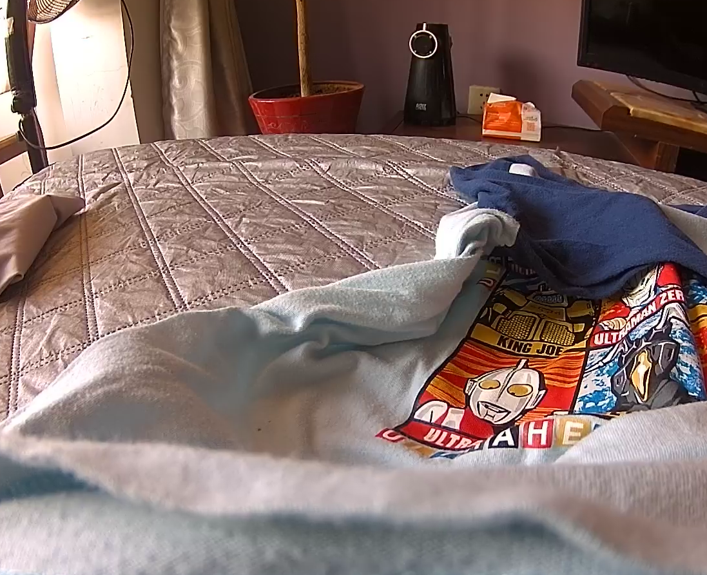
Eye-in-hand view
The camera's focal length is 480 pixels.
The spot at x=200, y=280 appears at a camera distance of 9.6 inches.
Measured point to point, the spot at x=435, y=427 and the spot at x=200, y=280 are 6.0 inches apart.
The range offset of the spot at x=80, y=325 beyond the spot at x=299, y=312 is 1.7 inches.
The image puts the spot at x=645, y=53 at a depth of 30.4 inches.
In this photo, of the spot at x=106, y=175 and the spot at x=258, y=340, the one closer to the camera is the spot at x=258, y=340.
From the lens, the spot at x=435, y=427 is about 5.8 inches away.
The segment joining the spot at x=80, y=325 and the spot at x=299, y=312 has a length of 5.0 inches.
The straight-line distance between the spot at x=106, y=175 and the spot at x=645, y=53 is 38.8 inches.
